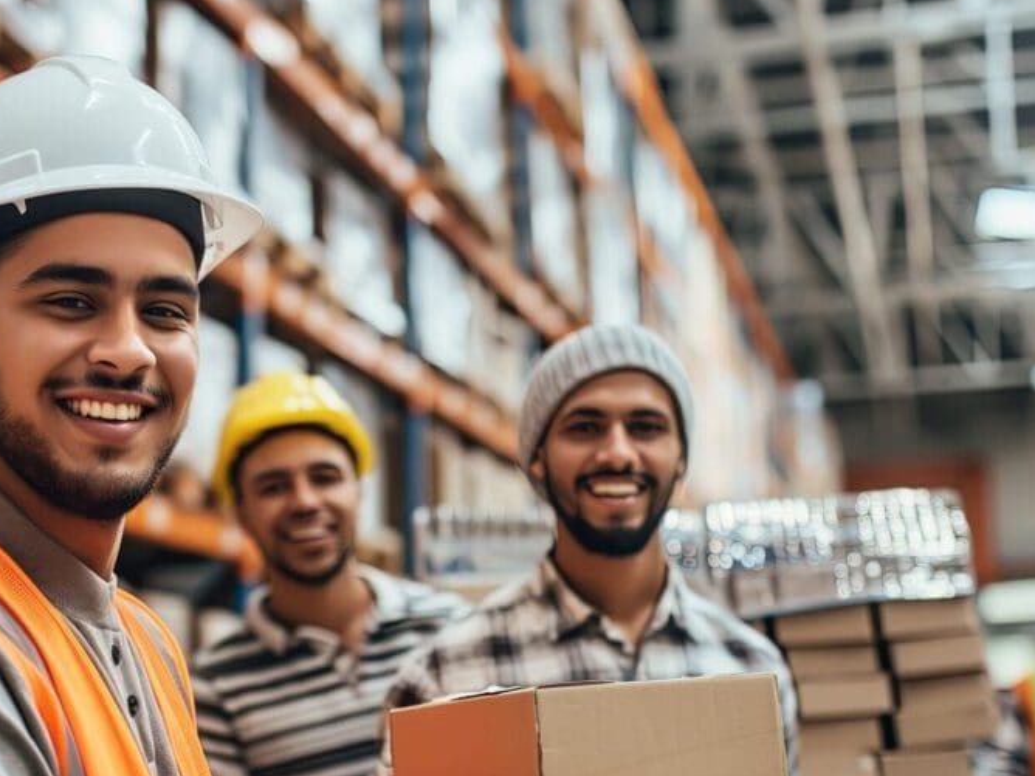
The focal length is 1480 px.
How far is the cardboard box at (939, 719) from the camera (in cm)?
396.3
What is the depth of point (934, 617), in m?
3.969
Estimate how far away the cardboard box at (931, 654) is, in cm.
394.7
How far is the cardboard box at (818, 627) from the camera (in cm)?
393.8
